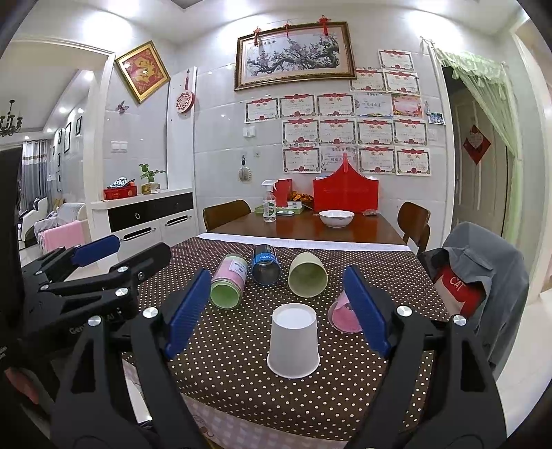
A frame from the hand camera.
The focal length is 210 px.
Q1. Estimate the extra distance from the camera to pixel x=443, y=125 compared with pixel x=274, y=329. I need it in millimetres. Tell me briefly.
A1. Pixel x=443, y=125 is farther by 886 mm.

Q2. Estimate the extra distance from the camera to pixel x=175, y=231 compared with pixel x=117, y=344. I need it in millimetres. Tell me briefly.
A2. Pixel x=175, y=231 is farther by 1527 mm.

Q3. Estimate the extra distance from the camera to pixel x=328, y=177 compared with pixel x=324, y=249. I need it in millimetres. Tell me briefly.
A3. Pixel x=328, y=177 is farther by 591 mm.

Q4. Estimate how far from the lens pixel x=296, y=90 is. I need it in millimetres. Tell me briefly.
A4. Around 1396 mm.

